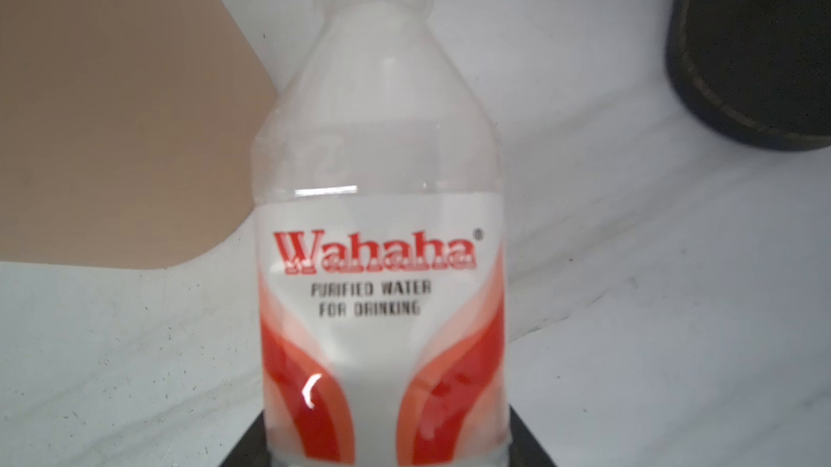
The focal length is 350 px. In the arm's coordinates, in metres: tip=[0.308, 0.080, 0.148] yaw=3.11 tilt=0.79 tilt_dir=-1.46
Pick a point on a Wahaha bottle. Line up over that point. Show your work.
Wahaha bottle: at (384, 228)
Spot straight below the gripper: (393, 415)
Gap right in the image: about 0.004 m
Gap up in the image: about 0.036 m
Image right, in the arm's axes = (cos(yaw), sin(yaw)) = (cos(3.11), sin(3.11)) = (-1.000, 0.032)
Image up, in the arm's axes = (-sin(yaw), cos(yaw)) = (-0.032, -1.000)
Move = gap right * image right + gap up * image up = 0.004 * (-1.000, 0.032) + 0.036 * (-0.032, -1.000) = (-0.005, -0.036) m
Target = tip + move = (0.308, 0.080) + (-0.005, -0.036) = (0.303, 0.044) m
Distance to move = sqrt((-0.005)^2 + (-0.036)^2) = 0.036 m
Lined up already (within 0.02 m)? 0.036 >= 0.02, so no
